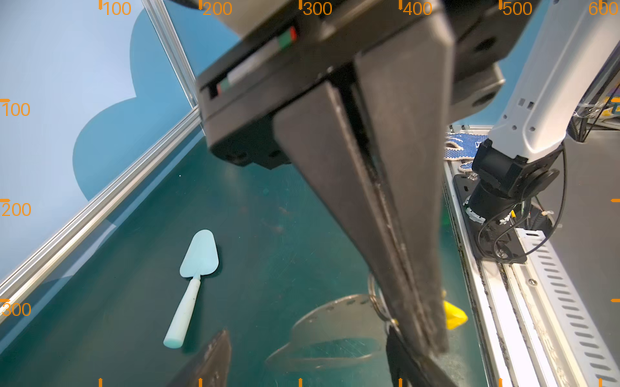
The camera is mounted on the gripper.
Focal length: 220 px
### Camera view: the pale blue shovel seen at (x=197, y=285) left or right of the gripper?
left

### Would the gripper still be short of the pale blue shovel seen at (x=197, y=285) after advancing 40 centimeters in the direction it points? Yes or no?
no

